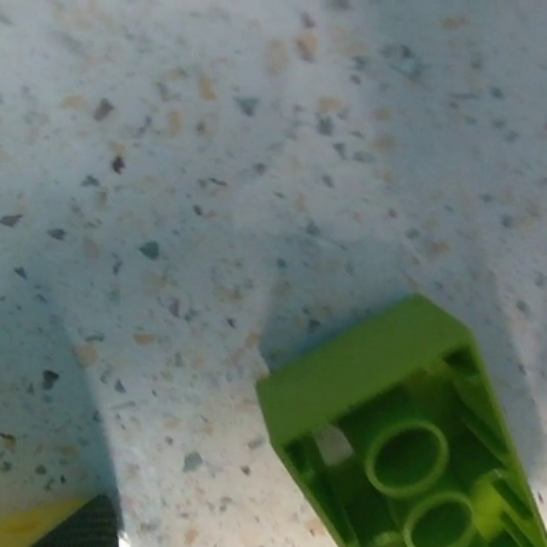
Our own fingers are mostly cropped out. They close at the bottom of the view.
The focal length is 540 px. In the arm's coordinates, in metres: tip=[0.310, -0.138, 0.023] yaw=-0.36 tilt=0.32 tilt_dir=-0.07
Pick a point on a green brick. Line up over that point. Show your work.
Green brick: at (388, 428)
Spot straight below the gripper: (336, 528)
Error right in the picture ≈ 0.006 m
Error up in the picture ≈ 0.025 m
Picture right, in the arm's axes = (cos(yaw), sin(yaw)) = (cos(-0.36), sin(-0.36)) = (0.936, -0.352)
Picture up, in the arm's axes = (-sin(yaw), cos(yaw)) = (0.352, 0.936)
Move = error right × picture right + error up × picture up = 0.006 × (0.936, -0.352) + 0.025 × (0.352, 0.936) = (0.014, 0.021) m
New position = tip + move = (0.310, -0.138) + (0.014, 0.021) = (0.324, -0.117) m
Distance to move = √(0.014² + 0.021²) = 0.025 m
Lined up before moving (within 0.02 m)? 0.025 ≥ 0.02, so no
